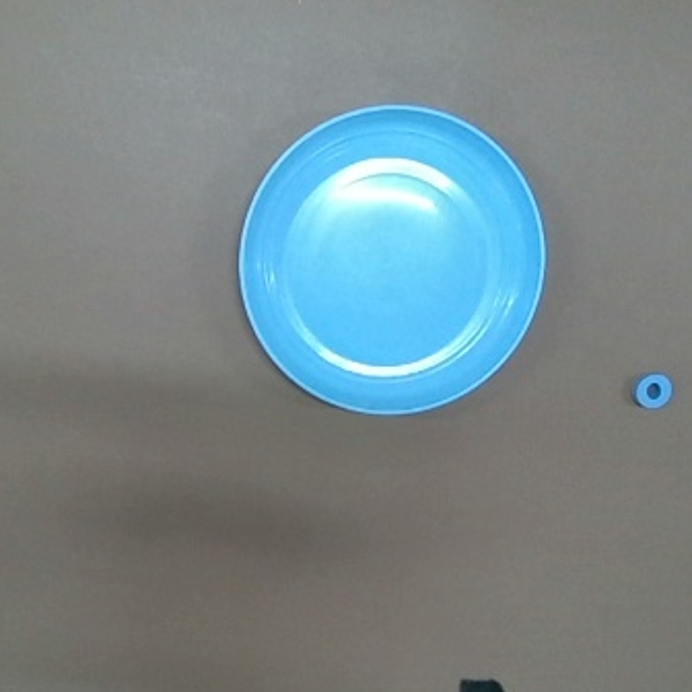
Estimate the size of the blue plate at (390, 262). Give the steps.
True span ≈ 19.7 cm
Edge pixels: (392, 106), (392, 412)
Span in the image = 412 - 106 = 306 px
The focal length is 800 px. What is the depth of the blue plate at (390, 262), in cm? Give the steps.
Depth = focal length · true span / span in the image = 800 · 19.7 / 306 = 51.5 cm
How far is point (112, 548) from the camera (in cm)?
56.8
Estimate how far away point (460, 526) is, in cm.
57.6
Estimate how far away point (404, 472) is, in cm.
56.6
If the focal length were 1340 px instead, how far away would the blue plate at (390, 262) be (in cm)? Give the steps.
Depth = focal length · true span / span in the image = 1340 · 19.7 / 306 = 86.3 cm
